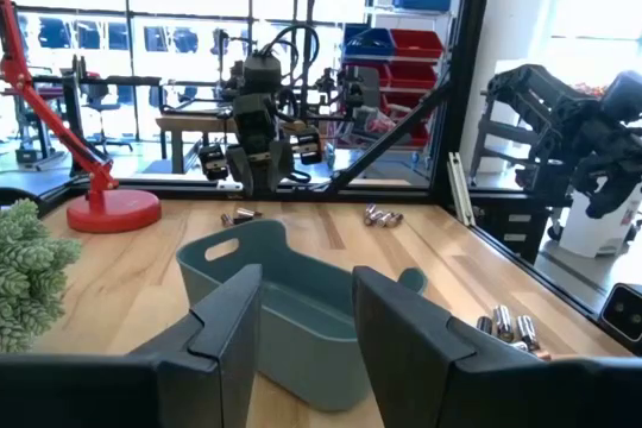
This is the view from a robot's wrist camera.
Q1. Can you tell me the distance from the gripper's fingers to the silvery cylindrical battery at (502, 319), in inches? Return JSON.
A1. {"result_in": 14.5}

